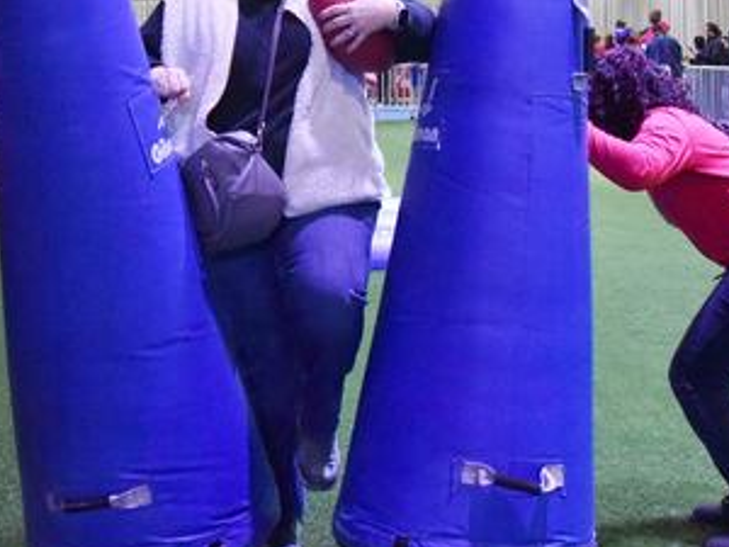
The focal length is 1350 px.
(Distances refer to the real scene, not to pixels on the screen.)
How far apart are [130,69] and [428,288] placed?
0.82 m

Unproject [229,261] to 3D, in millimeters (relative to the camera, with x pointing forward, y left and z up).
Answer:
(3158, 317, 28)

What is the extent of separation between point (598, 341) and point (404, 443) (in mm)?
3758

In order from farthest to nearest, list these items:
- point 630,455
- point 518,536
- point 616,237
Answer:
point 616,237
point 630,455
point 518,536

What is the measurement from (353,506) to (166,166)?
885 millimetres

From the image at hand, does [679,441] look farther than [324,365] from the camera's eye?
Yes

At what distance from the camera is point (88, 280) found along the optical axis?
2922 millimetres

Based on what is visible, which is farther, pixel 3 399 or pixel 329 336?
pixel 3 399

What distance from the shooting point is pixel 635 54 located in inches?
138

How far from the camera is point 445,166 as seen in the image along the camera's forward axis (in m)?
3.04

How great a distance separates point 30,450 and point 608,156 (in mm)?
1528

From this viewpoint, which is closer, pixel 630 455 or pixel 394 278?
pixel 394 278

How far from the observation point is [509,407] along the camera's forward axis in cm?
297

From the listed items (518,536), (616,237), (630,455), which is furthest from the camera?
(616,237)

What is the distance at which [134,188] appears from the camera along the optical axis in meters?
2.93

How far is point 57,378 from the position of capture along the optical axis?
297 cm

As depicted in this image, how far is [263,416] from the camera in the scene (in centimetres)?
326

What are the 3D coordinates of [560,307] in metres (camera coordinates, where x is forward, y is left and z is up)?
(3.03, -0.43, -0.07)

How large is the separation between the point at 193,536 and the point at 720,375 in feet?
5.01

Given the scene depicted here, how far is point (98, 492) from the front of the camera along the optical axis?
9.78 feet

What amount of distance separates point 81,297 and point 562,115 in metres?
1.14

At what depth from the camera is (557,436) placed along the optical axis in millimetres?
3013

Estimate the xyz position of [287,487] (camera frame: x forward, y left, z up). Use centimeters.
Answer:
(339, 19, -53)
